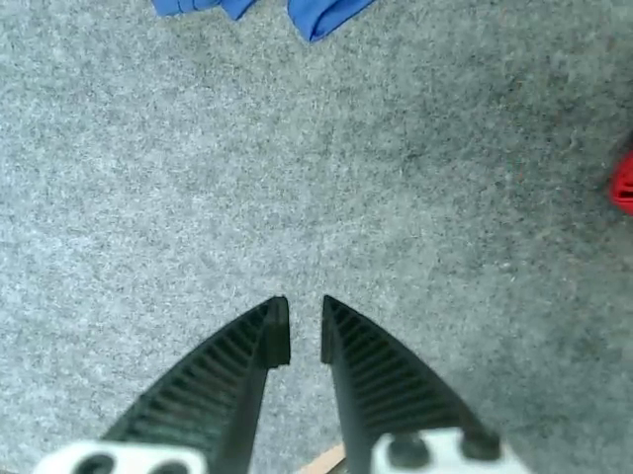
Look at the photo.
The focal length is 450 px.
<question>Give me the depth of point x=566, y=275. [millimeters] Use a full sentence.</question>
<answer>Point x=566, y=275 is at a depth of 208 millimeters.</answer>
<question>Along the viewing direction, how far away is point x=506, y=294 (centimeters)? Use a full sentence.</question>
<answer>In camera coordinates, point x=506, y=294 has a depth of 21.0 centimeters.</answer>
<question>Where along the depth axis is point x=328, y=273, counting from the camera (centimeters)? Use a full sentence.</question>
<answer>The estimated depth of point x=328, y=273 from the camera is 20.8 centimeters.</answer>
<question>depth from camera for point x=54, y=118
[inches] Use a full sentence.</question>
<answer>The range from the camera to point x=54, y=118 is 7.4 inches.</answer>
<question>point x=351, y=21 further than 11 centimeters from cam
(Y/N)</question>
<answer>Y</answer>
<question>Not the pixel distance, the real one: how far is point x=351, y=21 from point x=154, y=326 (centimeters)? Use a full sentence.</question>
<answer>The distance from point x=351, y=21 to point x=154, y=326 is 15.6 centimeters.</answer>
